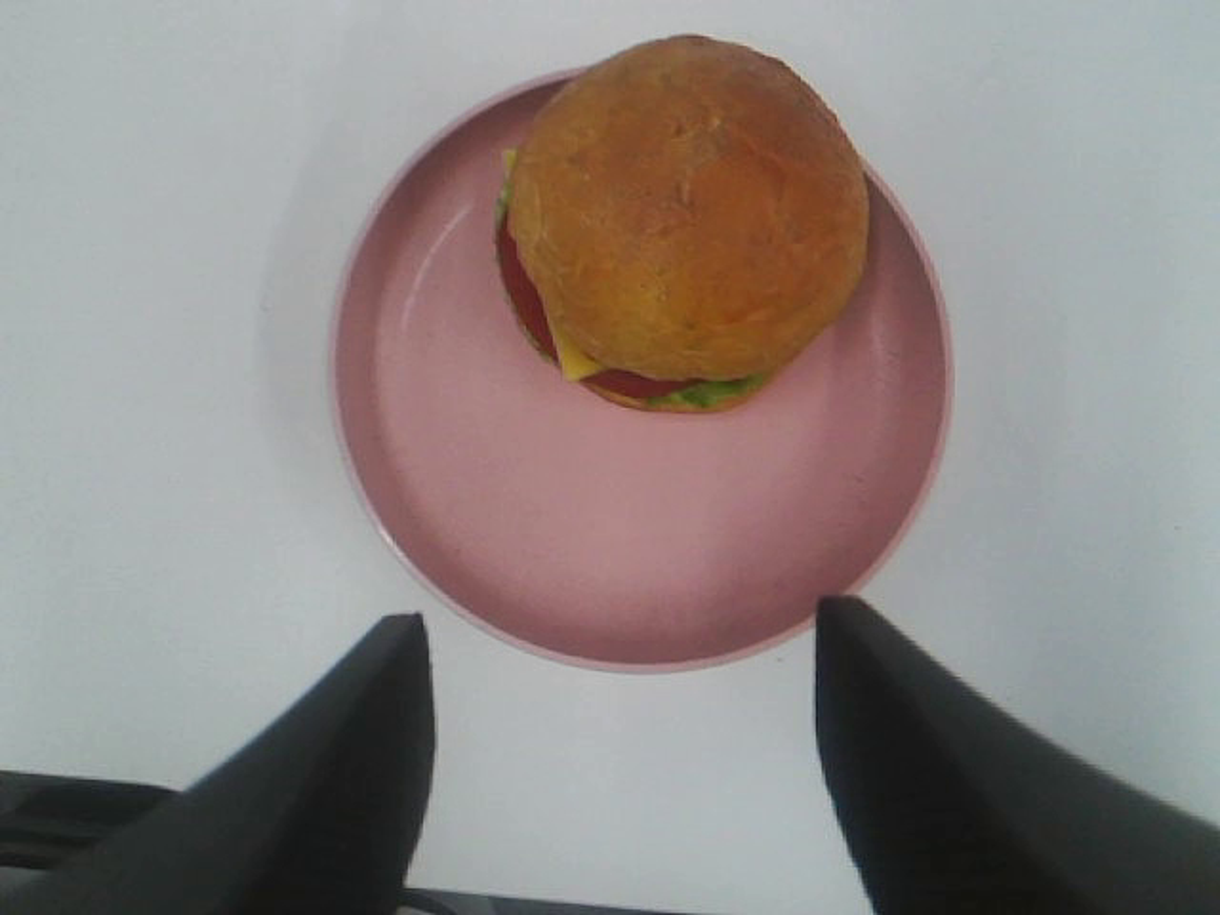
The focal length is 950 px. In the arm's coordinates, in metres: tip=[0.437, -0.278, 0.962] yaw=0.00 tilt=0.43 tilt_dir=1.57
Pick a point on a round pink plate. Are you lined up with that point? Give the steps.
Round pink plate: at (630, 553)
Going straight down, the gripper lands at: (595, 550)
Gap right in the picture ≈ 0.012 m
Gap up in the picture ≈ -0.002 m
Picture right, in the arm's axes = (cos(yaw), sin(yaw)) = (cos(0.00), sin(0.00)) = (1.000, 0.000)
Picture up, in the arm's axes = (-sin(yaw), cos(yaw)) = (0.000, 1.000)
Move = gap right × picture right + gap up × picture up = 0.012 × (1.000, 0.000) + (-0.002) × (0.000, 1.000) = (0.012, -0.002) m
Target = tip + move = (0.437, -0.278) + (0.012, -0.002) = (0.449, -0.280) m
Length of the move = √(0.012² + (-0.002)²) = 0.012 m
Lined up (within 0.02 m)? 0.012 < 0.02, so yes
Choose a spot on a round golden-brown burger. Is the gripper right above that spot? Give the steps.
Round golden-brown burger: at (685, 214)
Going straight down, the gripper lands at: (595, 550)
Gap right in the picture ≈ 0.022 m
Gap up in the picture ≈ 0.094 m
Picture right, in the arm's axes = (cos(yaw), sin(yaw)) = (cos(0.00), sin(0.00)) = (1.000, 0.000)
Picture up, in the arm's axes = (-sin(yaw), cos(yaw)) = (0.000, 1.000)
Move = gap right × picture right + gap up × picture up = 0.022 × (1.000, 0.000) + 0.094 × (0.000, 1.000) = (0.022, 0.094) m
Target = tip + move = (0.437, -0.278) + (0.022, 0.094) = (0.459, -0.184) m
Length of the move = √(0.022² + 0.094²) = 0.097 m
Lined up (within 0.02 m)? 0.097 ≥ 0.02, so no
